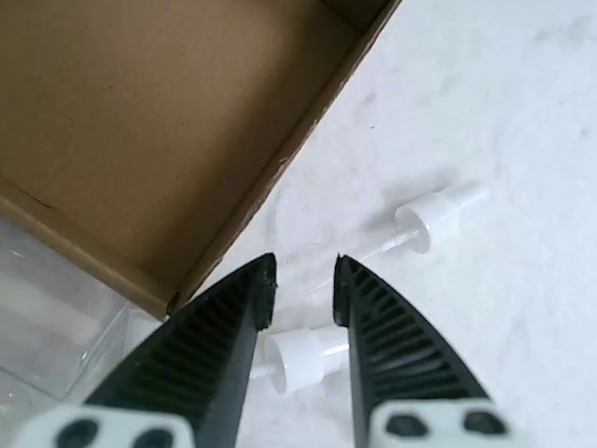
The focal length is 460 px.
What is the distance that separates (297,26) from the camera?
22.7cm

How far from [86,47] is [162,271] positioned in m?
0.102

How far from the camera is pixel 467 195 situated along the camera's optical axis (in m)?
0.241

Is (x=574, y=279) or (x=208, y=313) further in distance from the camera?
(x=574, y=279)

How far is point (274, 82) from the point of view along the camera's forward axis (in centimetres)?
22.0

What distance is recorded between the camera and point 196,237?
20.0cm

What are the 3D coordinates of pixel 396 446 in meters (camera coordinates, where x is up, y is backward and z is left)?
(-0.035, -0.072, -0.015)

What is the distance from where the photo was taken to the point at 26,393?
0.188 m

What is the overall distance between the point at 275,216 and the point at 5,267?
0.114m

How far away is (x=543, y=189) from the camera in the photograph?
25.8cm

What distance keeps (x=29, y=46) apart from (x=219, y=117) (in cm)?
8.3

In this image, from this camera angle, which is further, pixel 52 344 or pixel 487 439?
pixel 52 344

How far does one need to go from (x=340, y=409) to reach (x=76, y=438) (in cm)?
16.2

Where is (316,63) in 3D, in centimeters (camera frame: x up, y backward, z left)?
(7.9, -22.6, -0.9)

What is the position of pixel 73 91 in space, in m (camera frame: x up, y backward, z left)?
(0.056, -0.199, 0.095)

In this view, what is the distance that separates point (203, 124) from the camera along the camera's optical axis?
20.9 cm

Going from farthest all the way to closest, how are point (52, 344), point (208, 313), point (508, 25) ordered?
point (508, 25)
point (52, 344)
point (208, 313)

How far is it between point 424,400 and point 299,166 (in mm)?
160

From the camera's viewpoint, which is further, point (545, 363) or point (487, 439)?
point (545, 363)

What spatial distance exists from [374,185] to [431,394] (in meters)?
0.163

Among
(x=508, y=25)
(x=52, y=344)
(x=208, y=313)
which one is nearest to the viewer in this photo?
(x=208, y=313)

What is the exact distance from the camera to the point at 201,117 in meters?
0.209

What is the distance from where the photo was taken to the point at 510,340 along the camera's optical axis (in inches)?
9.51
